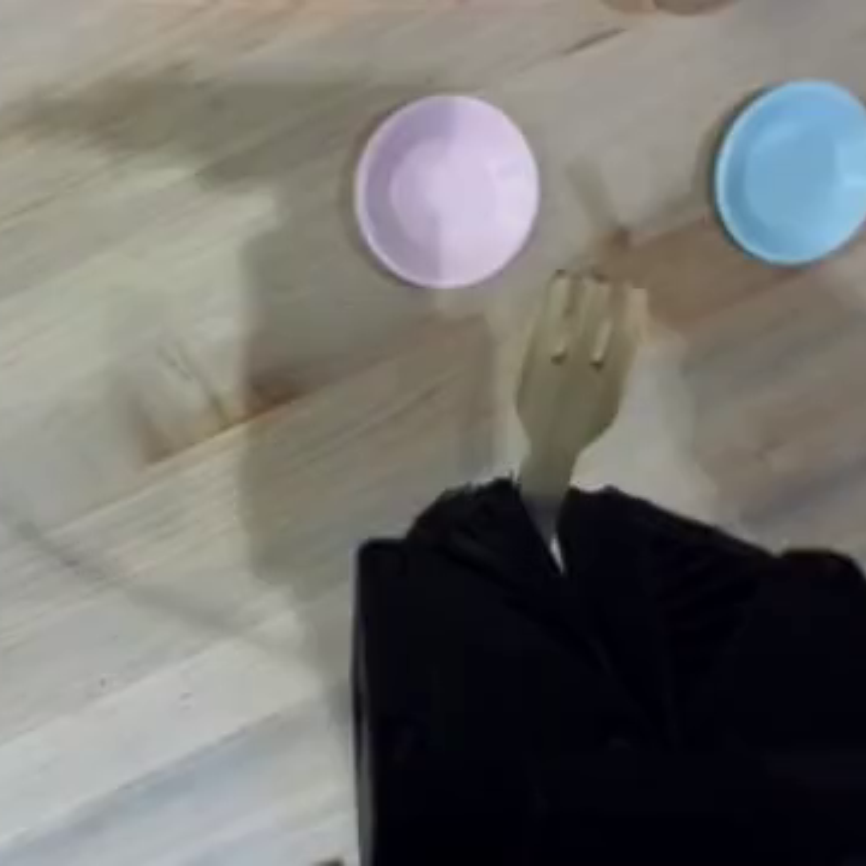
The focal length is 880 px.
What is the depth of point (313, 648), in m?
0.419
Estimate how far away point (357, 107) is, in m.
0.369
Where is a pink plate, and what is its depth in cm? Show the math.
Location: (446, 193)
Opposite edges: (447, 95), (447, 287)
Span in pixels = 287 - 95 = 192 px
Real span: about 7.9 cm
Depth = focal length * real span / span in pixels = 880 * 7.9 / 192 = 36.2 cm
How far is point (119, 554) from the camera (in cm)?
39.6
